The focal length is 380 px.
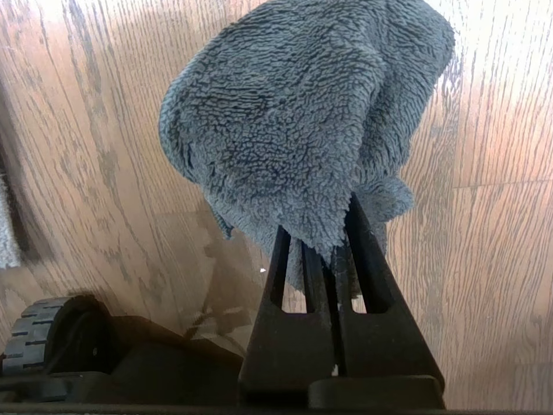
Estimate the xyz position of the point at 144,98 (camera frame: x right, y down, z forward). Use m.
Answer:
(-0.152, -0.126, 0.438)

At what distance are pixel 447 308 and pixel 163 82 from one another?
0.48 m

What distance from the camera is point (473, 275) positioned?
501 millimetres

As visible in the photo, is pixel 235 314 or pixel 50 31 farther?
pixel 235 314

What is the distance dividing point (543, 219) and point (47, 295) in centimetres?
69.4

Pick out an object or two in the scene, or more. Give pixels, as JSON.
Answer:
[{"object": "cloth", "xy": [300, 119]}]

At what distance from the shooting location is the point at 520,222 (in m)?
0.47

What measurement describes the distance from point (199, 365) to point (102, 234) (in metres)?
0.23

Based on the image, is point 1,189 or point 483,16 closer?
point 483,16

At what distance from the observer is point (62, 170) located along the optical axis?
1.561 ft

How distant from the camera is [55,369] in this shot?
434mm

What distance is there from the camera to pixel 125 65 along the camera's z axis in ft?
1.39

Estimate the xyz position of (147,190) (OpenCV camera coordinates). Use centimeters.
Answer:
(-16.2, -2.2, 48.1)

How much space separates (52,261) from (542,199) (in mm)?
659

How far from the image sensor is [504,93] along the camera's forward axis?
1.356 feet

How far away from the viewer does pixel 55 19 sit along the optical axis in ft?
1.34

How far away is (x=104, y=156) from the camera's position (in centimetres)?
46.6

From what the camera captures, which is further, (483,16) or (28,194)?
(28,194)
